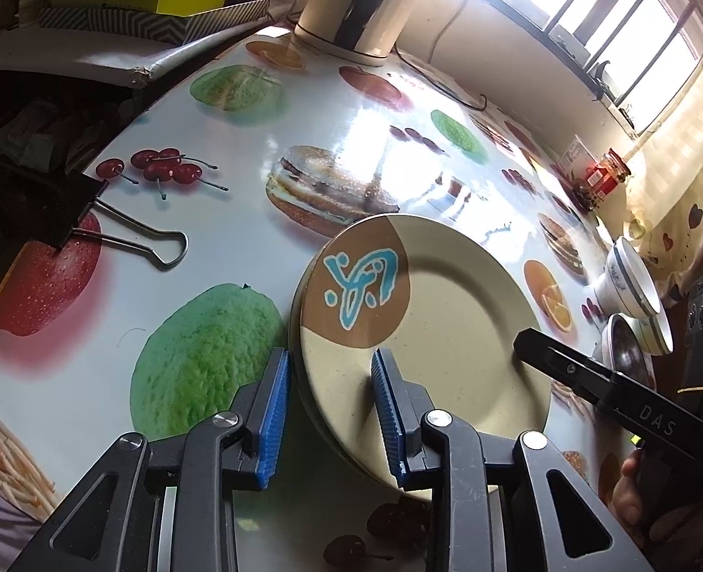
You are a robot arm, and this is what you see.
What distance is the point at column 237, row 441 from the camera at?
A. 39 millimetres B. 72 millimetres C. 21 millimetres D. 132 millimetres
B.
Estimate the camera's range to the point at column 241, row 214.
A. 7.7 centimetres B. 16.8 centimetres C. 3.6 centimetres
B.
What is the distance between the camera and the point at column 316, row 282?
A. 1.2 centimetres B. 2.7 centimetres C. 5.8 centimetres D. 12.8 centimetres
D.
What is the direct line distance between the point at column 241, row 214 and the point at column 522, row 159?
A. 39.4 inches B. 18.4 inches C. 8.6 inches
B.
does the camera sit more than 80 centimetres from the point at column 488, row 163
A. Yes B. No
B.
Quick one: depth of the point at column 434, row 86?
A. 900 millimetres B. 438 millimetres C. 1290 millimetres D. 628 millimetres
B.
